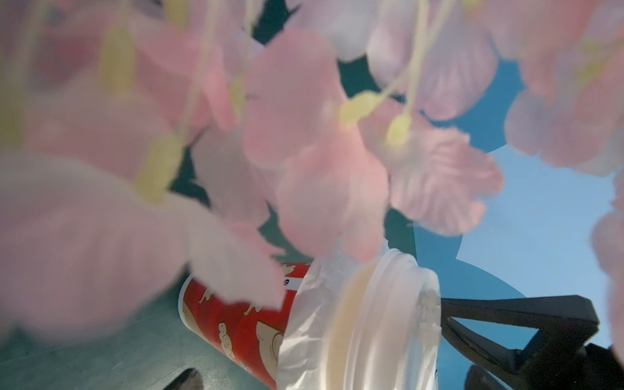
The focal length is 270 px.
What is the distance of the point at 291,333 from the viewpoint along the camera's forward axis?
0.347 feet

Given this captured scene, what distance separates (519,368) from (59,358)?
273mm

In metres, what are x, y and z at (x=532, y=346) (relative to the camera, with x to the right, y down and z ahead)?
(0.118, 0.076, 0.127)

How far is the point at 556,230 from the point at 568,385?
1.546 feet

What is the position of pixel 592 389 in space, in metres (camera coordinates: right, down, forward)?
(0.132, 0.085, 0.107)

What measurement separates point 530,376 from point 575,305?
4.1cm

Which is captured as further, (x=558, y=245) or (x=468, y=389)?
(x=558, y=245)

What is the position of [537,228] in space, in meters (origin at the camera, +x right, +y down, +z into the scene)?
(0.439, 0.060, 0.475)

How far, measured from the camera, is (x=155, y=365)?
0.701 feet

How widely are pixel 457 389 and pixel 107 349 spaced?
29.56 inches

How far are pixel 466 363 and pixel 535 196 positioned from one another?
0.400 m

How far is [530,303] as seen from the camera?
0.132m

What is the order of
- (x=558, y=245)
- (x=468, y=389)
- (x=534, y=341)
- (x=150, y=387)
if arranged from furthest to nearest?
(x=558, y=245) → (x=150, y=387) → (x=534, y=341) → (x=468, y=389)

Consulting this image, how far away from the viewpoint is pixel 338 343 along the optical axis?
0.325ft

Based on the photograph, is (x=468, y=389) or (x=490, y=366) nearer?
(x=468, y=389)

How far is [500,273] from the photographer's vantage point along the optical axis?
0.542m

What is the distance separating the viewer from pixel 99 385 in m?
0.188

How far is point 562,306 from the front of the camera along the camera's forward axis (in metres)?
0.122

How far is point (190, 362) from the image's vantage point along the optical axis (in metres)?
0.232

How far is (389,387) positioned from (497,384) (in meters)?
0.037

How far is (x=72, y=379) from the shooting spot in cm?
17.9

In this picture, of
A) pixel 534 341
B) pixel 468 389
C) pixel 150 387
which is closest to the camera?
pixel 468 389
